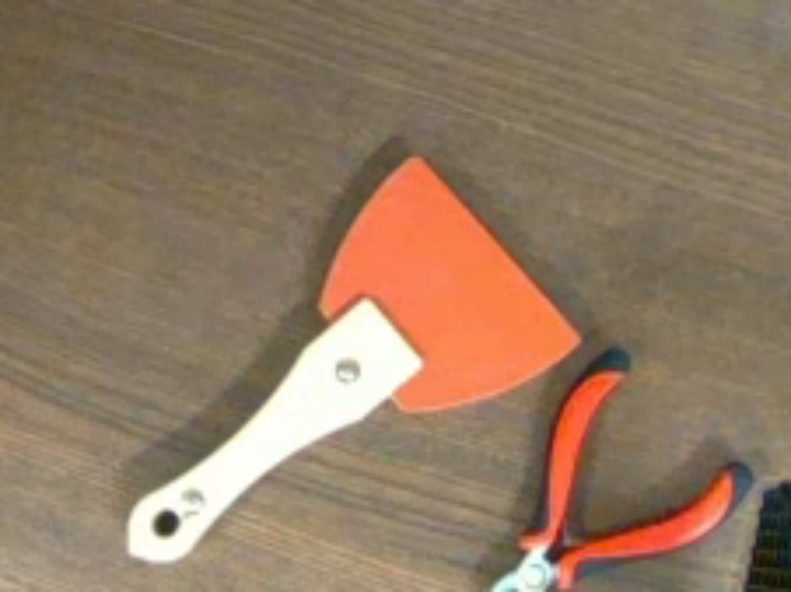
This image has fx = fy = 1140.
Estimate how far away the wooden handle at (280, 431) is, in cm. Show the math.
Real span ≈ 12.8 cm
Edges: (141, 557), (393, 330)
Apparent span = √((393 − 141)² + (557 − 330)²) = 339 px
Distance = focal length × real span / apparent span = 1140 × 12.8 / 339 = 43.0 cm
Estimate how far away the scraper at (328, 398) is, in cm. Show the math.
Real span ≈ 17.9 cm
Edges: (151, 559), (497, 247)
Apparent span = √((497 − 151)² + (559 − 247)²) = 466 px
Distance = focal length × real span / apparent span = 1140 × 17.9 / 466 = 43.8 cm
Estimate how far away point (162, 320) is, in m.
0.46
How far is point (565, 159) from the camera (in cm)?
47.7
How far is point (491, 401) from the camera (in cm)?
44.9
